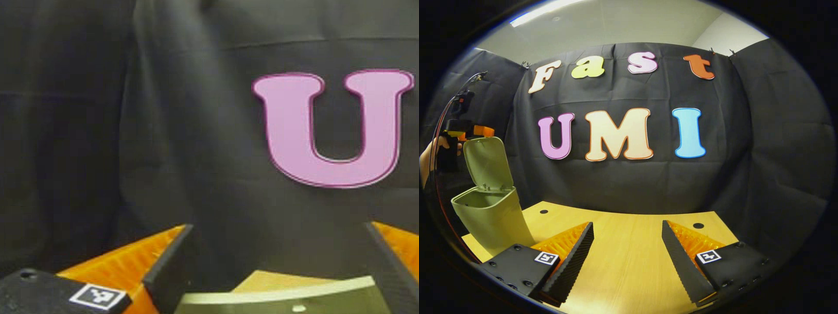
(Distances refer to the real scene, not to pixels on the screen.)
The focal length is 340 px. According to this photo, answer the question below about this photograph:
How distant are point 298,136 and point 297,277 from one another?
0.415 metres

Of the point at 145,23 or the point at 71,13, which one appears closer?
the point at 71,13

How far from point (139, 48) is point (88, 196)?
1.374 feet

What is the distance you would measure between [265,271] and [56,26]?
819mm

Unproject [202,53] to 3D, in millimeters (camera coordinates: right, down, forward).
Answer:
(-23, -264, 710)

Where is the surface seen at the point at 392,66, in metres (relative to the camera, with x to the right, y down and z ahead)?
(0.331, -0.182, 0.500)

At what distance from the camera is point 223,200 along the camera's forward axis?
76.0 cm

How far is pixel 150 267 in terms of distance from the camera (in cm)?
11.9

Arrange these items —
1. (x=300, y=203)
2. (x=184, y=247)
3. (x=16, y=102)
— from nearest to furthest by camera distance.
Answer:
(x=184, y=247) → (x=16, y=102) → (x=300, y=203)

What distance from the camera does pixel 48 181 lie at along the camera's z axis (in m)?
0.604

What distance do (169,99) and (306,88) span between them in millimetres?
330

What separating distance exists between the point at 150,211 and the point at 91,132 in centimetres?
27.0

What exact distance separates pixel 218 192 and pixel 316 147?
0.264 meters

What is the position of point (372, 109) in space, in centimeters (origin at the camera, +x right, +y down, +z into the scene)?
(29.3, -9.2, 52.9)

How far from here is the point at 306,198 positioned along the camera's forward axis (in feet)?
2.149

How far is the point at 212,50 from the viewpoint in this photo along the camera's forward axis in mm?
696

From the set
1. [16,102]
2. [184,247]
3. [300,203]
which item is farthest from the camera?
[300,203]

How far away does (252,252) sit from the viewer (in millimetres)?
789

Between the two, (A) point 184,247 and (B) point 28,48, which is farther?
(B) point 28,48

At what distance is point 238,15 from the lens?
0.667 m

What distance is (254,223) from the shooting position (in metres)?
0.745

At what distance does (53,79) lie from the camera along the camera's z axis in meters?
0.599
